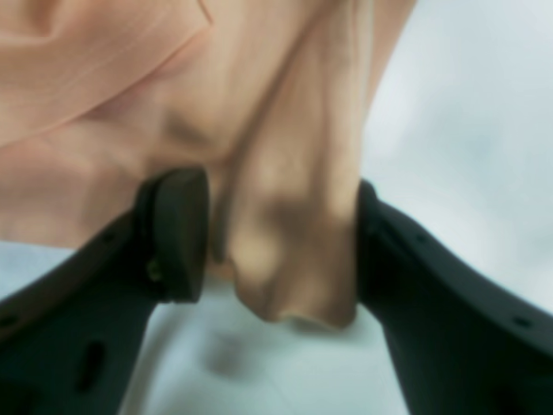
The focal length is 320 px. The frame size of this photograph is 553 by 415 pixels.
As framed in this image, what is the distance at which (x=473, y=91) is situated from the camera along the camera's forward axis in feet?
0.373

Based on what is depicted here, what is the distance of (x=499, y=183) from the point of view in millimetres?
117

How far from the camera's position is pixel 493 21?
0.110 metres

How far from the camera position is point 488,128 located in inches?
4.52

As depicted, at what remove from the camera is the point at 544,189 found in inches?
4.55

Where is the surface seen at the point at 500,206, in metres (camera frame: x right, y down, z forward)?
(0.082, 0.000, 0.118)

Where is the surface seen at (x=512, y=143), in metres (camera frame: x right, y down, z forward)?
(0.084, -0.023, 0.115)

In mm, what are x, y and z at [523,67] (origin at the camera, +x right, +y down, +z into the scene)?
(85, -48, 111)

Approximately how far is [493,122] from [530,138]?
1.4 centimetres

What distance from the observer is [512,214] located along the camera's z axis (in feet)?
0.388

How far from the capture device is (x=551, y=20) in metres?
0.107

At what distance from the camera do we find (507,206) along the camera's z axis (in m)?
0.118

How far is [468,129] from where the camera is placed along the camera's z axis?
4.55 inches
